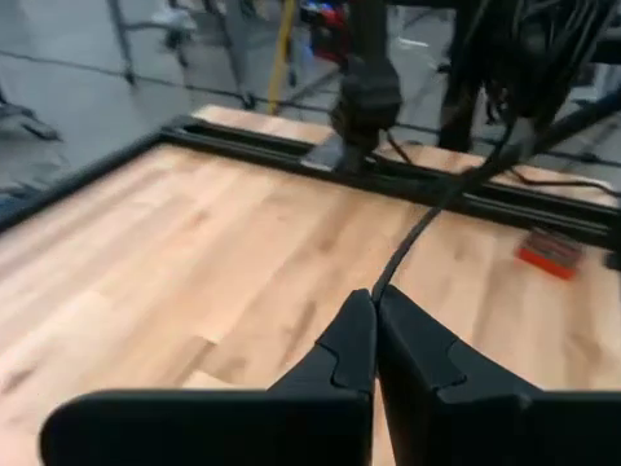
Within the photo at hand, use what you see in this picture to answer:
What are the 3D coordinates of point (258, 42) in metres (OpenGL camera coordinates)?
(-0.360, 1.324, -2.929)

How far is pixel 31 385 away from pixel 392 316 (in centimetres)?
41.2

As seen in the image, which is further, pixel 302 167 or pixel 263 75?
pixel 263 75

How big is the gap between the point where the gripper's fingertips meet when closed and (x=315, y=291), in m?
0.354

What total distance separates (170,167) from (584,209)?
61.5cm

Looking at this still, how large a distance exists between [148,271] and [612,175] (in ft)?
8.057

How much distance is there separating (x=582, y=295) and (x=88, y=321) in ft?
1.726

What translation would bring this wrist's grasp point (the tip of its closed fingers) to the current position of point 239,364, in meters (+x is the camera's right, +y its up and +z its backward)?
(-0.080, -0.101, -0.281)

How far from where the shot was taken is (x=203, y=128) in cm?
77.4

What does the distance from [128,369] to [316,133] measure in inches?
20.22

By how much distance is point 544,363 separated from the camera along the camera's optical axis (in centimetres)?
37.8

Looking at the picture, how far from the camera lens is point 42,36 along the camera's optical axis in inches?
166.36

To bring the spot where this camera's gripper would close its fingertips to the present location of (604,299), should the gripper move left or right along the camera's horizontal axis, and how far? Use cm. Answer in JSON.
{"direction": "right", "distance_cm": 30.5}

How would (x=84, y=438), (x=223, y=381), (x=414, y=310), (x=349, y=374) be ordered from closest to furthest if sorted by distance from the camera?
(x=84, y=438)
(x=349, y=374)
(x=414, y=310)
(x=223, y=381)

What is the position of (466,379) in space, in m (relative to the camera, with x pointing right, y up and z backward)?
(0.023, -0.021, -0.060)

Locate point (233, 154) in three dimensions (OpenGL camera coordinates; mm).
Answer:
(-127, 130, -706)

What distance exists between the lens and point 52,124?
271.7 centimetres

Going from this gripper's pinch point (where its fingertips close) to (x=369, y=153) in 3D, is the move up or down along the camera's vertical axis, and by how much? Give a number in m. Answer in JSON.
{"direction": "up", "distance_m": 0.138}

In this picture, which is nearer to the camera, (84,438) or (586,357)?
(84,438)

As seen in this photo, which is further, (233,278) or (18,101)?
(18,101)

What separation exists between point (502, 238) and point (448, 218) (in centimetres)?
7.5

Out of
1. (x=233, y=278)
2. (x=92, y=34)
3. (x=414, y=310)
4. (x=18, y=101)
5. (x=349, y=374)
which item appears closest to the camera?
(x=349, y=374)

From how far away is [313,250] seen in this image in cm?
51.4

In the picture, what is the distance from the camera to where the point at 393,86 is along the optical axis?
54.1 cm

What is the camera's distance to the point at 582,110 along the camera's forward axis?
1.443 feet

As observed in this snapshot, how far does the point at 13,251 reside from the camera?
527 mm

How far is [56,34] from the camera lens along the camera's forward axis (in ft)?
14.153
